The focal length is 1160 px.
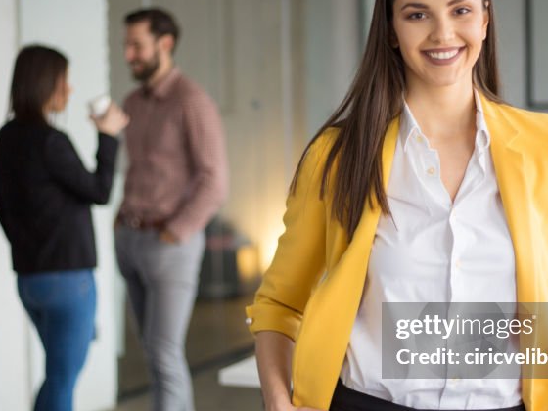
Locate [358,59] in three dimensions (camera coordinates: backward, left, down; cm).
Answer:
(-479, -35, -60)

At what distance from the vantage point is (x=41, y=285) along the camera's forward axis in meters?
4.12

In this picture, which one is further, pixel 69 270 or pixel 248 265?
pixel 248 265

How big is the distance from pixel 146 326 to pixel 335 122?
2.73 metres

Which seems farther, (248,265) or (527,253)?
(248,265)

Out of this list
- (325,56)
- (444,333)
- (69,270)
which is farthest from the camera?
(325,56)

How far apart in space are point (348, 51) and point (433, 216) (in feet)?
10.7

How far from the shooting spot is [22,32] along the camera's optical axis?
530 centimetres

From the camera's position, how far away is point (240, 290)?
210 inches

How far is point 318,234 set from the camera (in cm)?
183

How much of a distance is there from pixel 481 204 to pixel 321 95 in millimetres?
3322

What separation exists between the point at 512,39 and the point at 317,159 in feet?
9.79

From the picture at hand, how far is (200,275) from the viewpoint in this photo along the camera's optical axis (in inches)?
209

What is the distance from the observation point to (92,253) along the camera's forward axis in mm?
4198

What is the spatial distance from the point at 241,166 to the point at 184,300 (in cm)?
93

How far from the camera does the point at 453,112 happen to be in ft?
5.88

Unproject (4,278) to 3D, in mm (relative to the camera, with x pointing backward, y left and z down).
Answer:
(-5247, 1218, 330)

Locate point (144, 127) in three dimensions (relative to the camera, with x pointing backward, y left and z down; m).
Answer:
(-4.56, 0.51, -0.30)

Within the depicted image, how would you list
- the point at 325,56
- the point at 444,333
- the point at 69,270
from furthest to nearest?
1. the point at 325,56
2. the point at 69,270
3. the point at 444,333

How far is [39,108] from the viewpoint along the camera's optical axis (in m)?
4.12

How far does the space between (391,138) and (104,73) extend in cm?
390

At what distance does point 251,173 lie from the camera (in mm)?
5173
